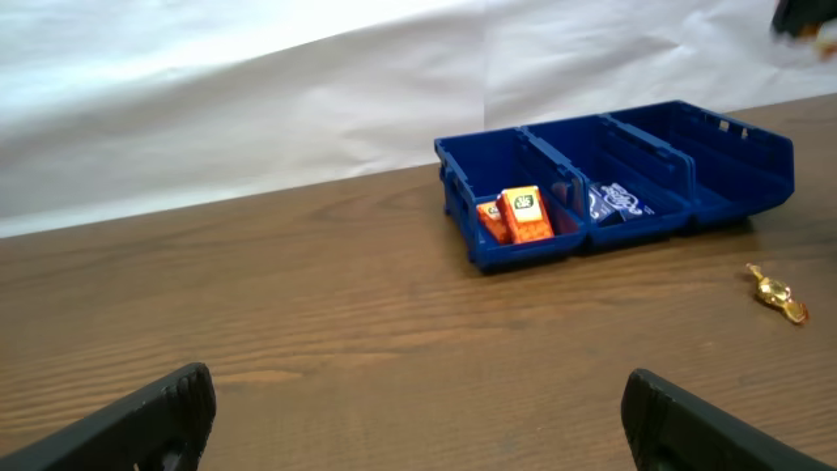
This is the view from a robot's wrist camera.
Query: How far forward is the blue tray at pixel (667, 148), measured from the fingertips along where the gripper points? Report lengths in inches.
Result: ~12.8 in
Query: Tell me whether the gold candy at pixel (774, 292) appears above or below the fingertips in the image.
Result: above
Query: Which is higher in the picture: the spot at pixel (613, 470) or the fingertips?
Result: the fingertips
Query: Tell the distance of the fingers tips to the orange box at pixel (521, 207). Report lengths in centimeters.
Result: ~32.2 cm
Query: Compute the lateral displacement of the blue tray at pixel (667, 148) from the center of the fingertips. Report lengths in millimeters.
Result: right by 216 mm
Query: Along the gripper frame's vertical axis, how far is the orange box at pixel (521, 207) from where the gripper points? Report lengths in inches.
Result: down by 3.1 in
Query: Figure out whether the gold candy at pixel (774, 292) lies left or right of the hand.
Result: right
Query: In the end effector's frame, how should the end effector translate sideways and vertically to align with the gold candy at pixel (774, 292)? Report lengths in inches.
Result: right by 10.4 in and down by 4.2 in
